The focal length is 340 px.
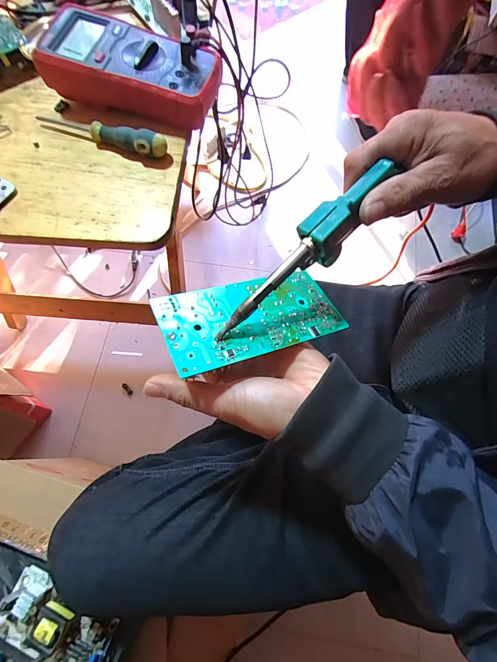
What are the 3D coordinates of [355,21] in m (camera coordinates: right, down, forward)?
(0.351, -1.010, 1.096)

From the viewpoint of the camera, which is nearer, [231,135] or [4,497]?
[4,497]

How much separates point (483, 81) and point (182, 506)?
140.8 cm

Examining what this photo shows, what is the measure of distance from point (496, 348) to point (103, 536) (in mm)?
365

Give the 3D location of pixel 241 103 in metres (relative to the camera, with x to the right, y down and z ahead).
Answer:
(-0.008, -0.270, 0.397)

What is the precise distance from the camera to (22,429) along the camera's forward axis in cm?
67.8

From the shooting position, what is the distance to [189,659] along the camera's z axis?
17.27 inches

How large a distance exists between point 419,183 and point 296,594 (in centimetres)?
37.1

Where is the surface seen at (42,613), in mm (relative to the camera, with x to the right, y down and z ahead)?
(-213, 293, 347)

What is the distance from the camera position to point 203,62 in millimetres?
358

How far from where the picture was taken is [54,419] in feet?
2.65

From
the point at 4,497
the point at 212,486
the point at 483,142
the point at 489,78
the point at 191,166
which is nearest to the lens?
the point at 483,142

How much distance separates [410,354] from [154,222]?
28.0 centimetres

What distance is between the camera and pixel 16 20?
1.376ft

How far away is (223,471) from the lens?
14.38 inches

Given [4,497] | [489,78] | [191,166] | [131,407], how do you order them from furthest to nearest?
[489,78]
[191,166]
[131,407]
[4,497]

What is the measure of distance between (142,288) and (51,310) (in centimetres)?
22.0

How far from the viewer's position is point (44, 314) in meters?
0.79

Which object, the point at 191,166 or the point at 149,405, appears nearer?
the point at 149,405

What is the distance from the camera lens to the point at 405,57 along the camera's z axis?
735 millimetres

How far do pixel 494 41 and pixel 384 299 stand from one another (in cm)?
110.1

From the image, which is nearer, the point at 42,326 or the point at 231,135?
the point at 42,326

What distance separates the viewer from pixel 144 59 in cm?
34.7
